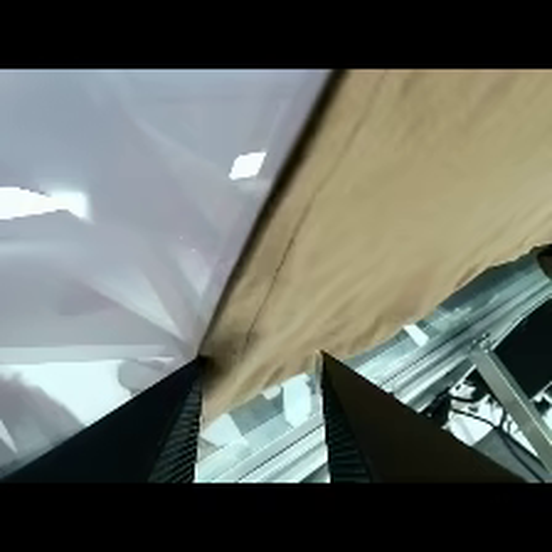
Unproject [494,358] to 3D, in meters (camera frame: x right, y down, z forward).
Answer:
(0.227, 0.070, 0.568)

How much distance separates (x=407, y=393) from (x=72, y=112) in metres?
0.451

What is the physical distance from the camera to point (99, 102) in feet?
0.468

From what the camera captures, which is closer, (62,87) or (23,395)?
(62,87)

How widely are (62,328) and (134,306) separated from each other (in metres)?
0.027

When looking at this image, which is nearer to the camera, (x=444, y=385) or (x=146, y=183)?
(x=146, y=183)

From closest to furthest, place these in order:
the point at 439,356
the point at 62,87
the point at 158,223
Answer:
the point at 62,87
the point at 158,223
the point at 439,356

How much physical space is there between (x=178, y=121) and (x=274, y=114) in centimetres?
3.6

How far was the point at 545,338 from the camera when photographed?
682 mm

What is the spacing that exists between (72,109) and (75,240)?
0.044 meters

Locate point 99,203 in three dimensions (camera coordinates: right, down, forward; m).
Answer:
(-0.044, -0.023, 0.167)

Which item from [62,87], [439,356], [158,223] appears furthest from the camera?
[439,356]

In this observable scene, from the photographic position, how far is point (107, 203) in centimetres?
16.9

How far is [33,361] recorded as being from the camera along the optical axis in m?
0.202

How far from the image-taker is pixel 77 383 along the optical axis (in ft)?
0.754

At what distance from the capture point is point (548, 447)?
0.518m

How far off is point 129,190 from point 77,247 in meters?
0.023

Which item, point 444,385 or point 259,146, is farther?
point 444,385

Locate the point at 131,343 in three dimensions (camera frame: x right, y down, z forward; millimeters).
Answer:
(-49, 23, 232)

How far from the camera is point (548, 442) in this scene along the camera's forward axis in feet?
1.700

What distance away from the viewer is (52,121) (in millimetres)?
139

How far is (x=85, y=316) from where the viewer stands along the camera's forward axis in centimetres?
20.1

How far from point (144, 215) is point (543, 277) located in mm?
635
